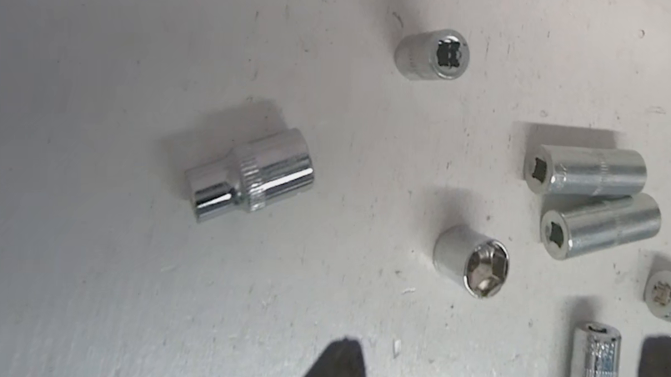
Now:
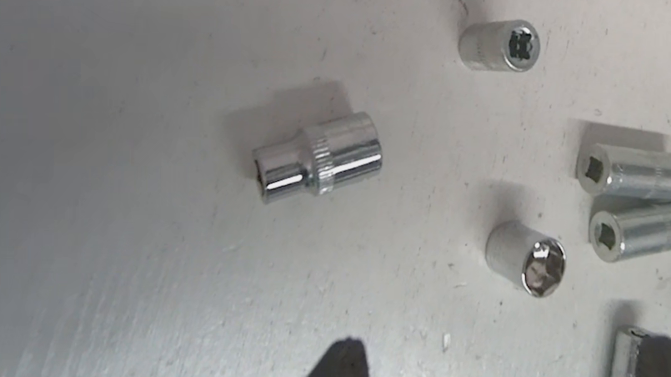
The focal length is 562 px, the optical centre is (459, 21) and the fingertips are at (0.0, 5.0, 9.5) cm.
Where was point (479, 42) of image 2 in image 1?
[411, 53]
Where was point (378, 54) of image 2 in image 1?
[311, 71]
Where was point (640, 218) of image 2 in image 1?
[590, 214]
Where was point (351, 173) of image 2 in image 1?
[282, 188]
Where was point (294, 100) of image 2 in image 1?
[227, 120]
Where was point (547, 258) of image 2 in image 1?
[492, 260]
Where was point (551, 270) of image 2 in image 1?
[496, 271]
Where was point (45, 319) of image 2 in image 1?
out of view
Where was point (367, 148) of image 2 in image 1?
[297, 163]
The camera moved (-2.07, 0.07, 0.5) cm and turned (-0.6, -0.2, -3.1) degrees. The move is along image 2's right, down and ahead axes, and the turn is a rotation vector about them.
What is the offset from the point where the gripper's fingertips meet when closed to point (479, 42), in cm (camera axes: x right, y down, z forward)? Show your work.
Match in image 1: (411, 53)
Lens distortion: small
Without the rotation = (411, 53) rotated by (0.6, 0.2, 3.1) degrees = (411, 45)
Disparity in x = 411 - 479 = -68 px
Pixels from centre = 411 - 459 = -48 px
Depth = (focal length * move right - pixels from centre * move ahead) / disparity = (562 * (-2.07) - (-48) * 0.5) / (-68) = (-1163.34 - (-24)) / (-68) = -1139.34 / (-68) = 16.8 cm
Right of the camera = (x - centre x) * depth / focal length = (479 - 459) * 16.8 / 562 = 0.6 cm
Down from the camera = (y - centre y) * depth / focal length = (42 - 21) * 16.8 / 562 = 0.6 cm
From the fingertips = (right, down, depth) - fingertips = (0.6, 0.6, 16.8) - (0.0, 5.0, 9.5) = (0.6, -4.4, 7.3) cm
Between the fingers? no
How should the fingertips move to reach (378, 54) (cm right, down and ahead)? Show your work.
Match in image 1: (311, 71)
Lens distortion: small
Without the rotation = (311, 71) rotated by (0.6, 0.2, 3.1) degrees = (311, 57)
Disparity in x = 311 - 378 = -67 px
Pixels from centre = 311 - 459 = -148 px
Depth = (focal length * move right - pixels from centre * move ahead) / disparity = (562 * (-2.07) - (-148) * 0.5) / (-67) = (-1163.34 - (-74)) / (-67) = -1089.34 / (-67) = 16.3 cm
Right of the camera = (x - centre x) * depth / focal length = (378 - 459) * 16.3 / 562 = -2.3 cm
Down from the camera = (y - centre y) * depth / focal length = (54 - 21) * 16.3 / 562 = 1.0 cm
From the fingertips = (right, down, depth) - fingertips = (-2.3, 1.0, 16.3) - (0.0, 5.0, 9.5) = (-2.3, -4.0, 6.8) cm
Between the fingers? no
